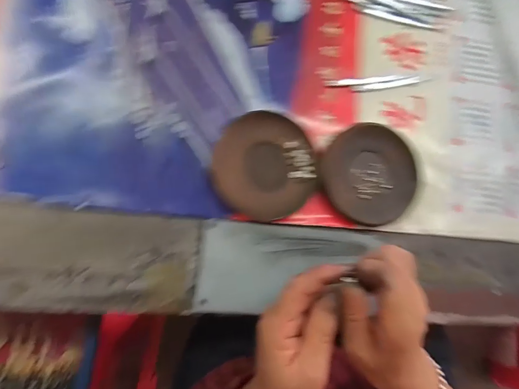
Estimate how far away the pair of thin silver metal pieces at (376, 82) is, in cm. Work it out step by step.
Opposite edges: (325, 86), (429, 79)
Actual size ≈ 12.4 cm
Size in pixels = sqrt((429 - 325)^2 + (86 - 79)^2) = 104 px
Focal length ≈ 320 px
Distance from the camera = focal length * actual size / size in pixels = 320 * 12.4 / 104 = 38.2 cm
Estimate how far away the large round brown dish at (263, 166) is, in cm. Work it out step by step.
Opposite edges: (263, 110), (263, 222)
Actual size ≈ 12.3 cm
Size in pixels = 222 - 110 = 112 px
Distance from the camera = focal length * actual size / size in pixels = 320 * 12.3 / 112 = 35.1 cm
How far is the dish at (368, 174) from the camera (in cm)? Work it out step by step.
Opposite edges: (369, 122), (369, 226)
Actual size ≈ 11.9 cm
Size in pixels = 226 - 122 = 104 px
Distance from the camera = focal length * actual size / size in pixels = 320 * 11.9 / 104 = 36.6 cm
